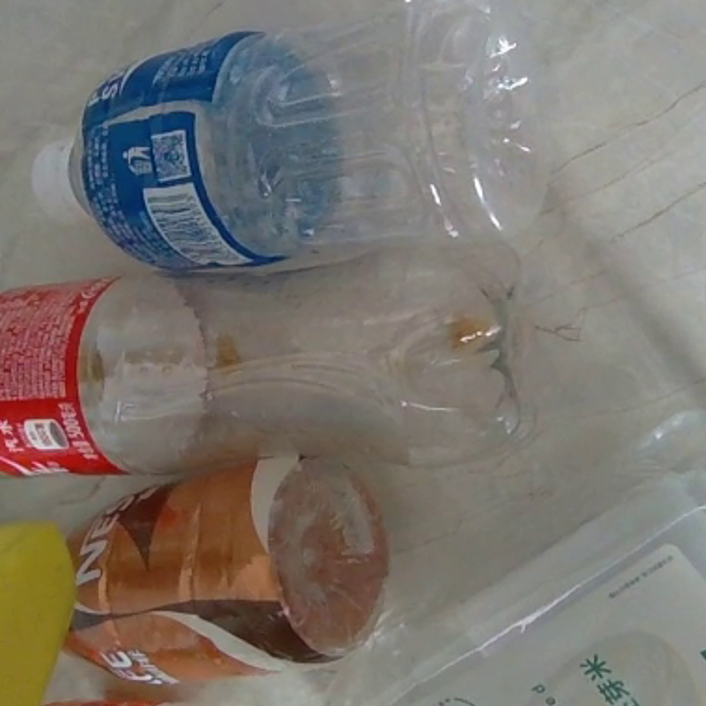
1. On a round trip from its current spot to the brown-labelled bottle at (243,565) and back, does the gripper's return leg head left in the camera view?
no
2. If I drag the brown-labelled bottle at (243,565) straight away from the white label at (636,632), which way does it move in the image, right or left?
left
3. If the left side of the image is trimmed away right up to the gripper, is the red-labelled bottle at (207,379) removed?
yes
